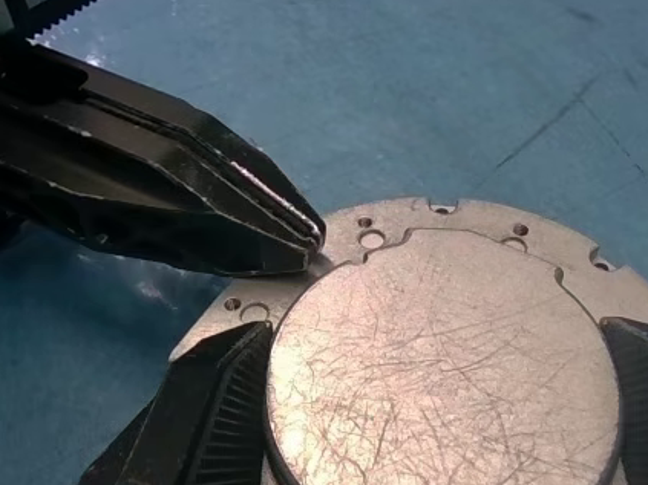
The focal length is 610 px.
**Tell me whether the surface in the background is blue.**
Yes, the background surface is blue.

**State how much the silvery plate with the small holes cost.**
The photo can't show what the plate cost, so I can't tell.

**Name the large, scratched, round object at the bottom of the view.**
A round metal disc

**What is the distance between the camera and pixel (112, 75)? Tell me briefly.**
12.7 cm, roughly.

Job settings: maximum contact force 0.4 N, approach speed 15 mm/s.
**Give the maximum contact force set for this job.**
0.4 N

